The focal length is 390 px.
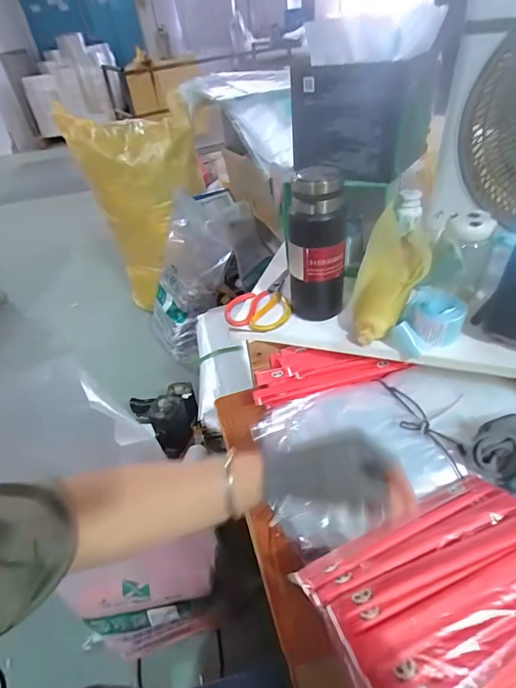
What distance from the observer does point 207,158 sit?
7.949 feet

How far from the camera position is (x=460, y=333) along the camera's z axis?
52.6 cm

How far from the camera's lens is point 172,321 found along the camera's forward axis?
1.45 m

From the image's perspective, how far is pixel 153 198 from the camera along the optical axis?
4.728 ft

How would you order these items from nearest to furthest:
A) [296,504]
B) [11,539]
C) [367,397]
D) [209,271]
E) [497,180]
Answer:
[11,539] < [296,504] < [367,397] < [497,180] < [209,271]

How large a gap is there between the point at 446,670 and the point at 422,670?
0.063ft

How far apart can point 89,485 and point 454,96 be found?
720 millimetres

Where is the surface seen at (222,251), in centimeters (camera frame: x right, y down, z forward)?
(-12.0, -31.2, 129.6)

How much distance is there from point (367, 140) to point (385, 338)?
304mm

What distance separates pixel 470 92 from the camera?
1.927 feet

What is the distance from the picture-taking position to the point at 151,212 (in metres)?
1.50

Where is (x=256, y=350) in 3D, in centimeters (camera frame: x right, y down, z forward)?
(-0.3, 1.0, 63.3)

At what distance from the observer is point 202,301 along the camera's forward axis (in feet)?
4.76

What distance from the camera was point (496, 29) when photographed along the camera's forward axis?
528 millimetres

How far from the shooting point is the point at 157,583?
2.059 ft

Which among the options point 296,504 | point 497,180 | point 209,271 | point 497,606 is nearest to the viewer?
point 497,606

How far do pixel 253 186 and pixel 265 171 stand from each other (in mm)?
177

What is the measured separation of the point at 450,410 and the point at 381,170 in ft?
1.20

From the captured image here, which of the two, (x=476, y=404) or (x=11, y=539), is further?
(x=476, y=404)

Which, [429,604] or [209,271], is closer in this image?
[429,604]

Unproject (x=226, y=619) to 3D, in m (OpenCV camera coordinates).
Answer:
(-0.068, 0.583, 0.818)

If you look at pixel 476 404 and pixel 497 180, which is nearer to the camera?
pixel 476 404

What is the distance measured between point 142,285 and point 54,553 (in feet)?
4.89
